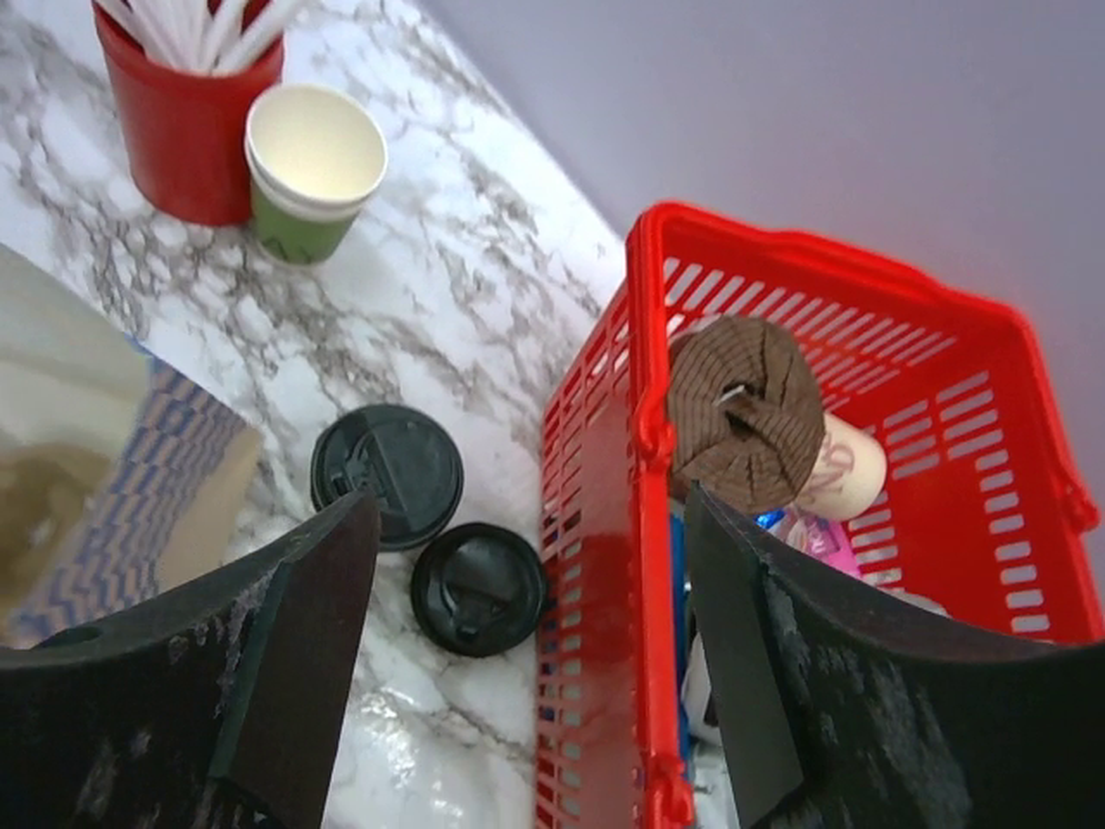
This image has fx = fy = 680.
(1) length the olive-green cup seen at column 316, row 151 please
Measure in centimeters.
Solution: approximately 13 centimeters
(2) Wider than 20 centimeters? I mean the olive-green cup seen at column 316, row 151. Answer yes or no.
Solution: no
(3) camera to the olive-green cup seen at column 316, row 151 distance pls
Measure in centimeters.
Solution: approximately 44 centimeters
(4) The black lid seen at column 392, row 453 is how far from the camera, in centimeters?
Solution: approximately 40 centimeters
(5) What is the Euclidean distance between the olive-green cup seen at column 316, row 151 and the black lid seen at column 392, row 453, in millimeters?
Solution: approximately 210 millimeters
